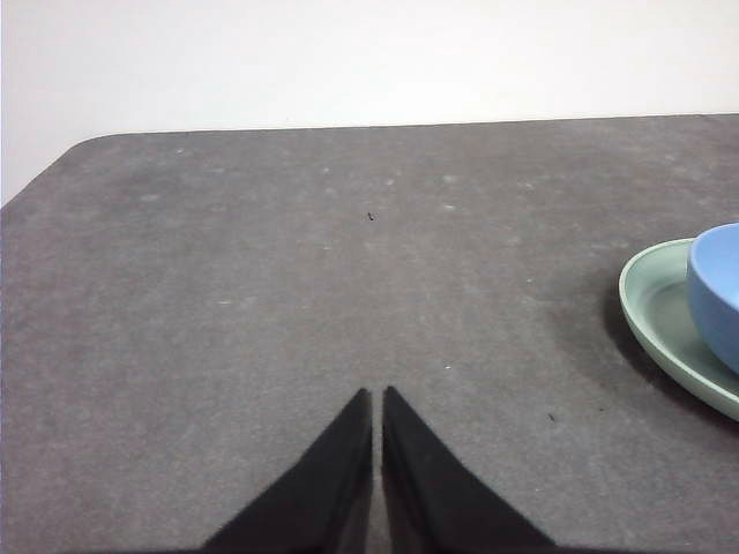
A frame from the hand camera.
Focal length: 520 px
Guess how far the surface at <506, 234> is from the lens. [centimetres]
45 cm
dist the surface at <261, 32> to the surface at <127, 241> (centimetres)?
33 cm
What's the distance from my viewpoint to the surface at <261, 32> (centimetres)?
62 cm
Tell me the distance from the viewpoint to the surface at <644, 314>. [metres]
0.33 m
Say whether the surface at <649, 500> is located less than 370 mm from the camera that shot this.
Yes
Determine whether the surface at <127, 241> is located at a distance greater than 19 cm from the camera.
Yes
